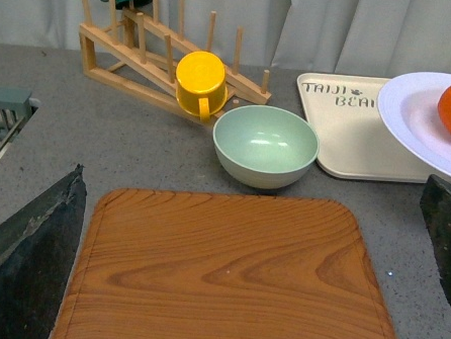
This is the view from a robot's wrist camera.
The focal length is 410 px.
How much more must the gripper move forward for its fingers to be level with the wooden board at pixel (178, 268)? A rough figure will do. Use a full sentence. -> Measured along the approach axis, the fingertips are short of the wooden board at pixel (178, 268) by 19 centimetres.
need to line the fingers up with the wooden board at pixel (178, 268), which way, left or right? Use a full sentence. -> To reach the wooden board at pixel (178, 268), the hand has to go left.
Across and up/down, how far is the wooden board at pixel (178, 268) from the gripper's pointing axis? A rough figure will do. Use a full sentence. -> Move the gripper 4 centimetres to the left and 27 centimetres down.
